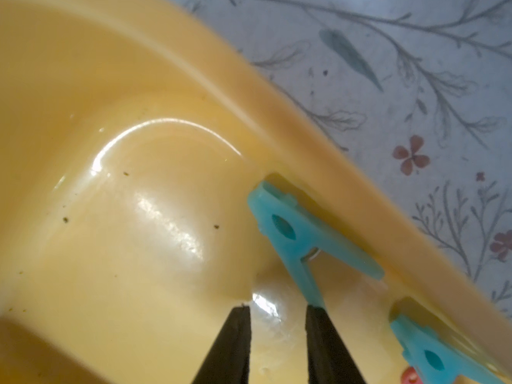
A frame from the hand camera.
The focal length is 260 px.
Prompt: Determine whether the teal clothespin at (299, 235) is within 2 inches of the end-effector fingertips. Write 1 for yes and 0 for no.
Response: 1

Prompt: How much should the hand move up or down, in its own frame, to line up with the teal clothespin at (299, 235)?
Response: up: 1.2 inches

